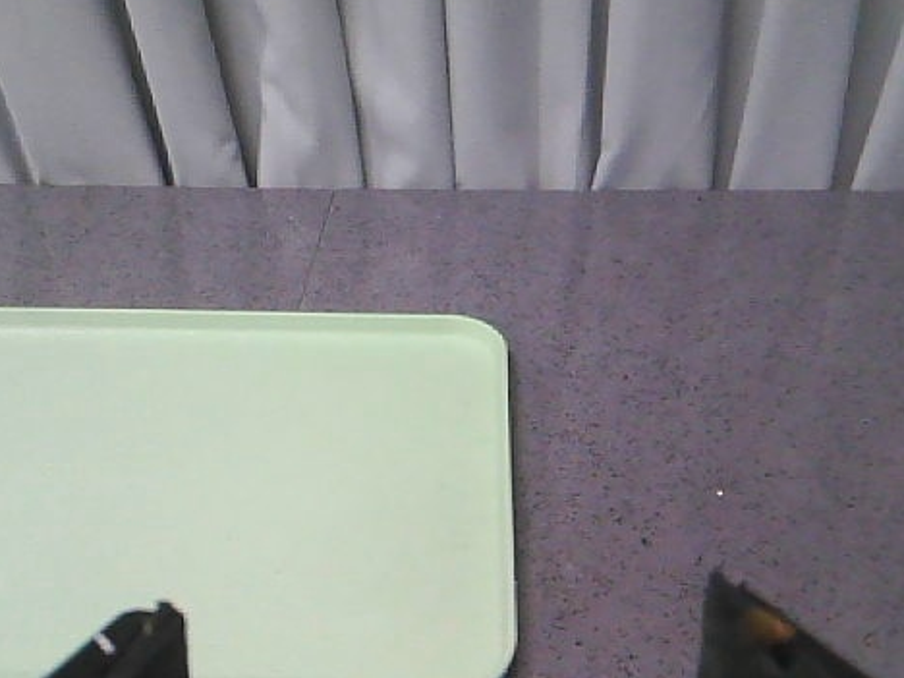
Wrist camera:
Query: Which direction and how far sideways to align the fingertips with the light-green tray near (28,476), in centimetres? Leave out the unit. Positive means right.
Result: -19.3
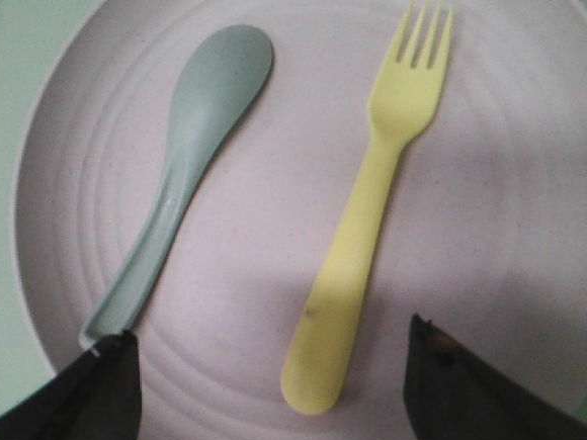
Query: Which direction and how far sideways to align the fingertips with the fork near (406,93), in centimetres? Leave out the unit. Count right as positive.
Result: +5.3
